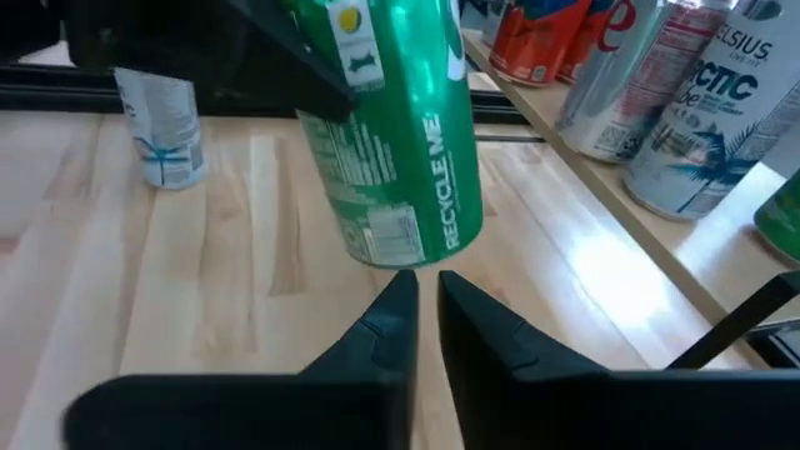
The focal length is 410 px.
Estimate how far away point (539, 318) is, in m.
0.364
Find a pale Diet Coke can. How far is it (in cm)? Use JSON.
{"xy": [656, 33], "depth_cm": 23.1}
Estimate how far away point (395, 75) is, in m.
0.124
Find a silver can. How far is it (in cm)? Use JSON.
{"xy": [156, 95], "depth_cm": 32.8}
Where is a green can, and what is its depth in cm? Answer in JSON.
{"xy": [395, 156], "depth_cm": 13.7}
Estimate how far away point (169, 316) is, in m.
0.299
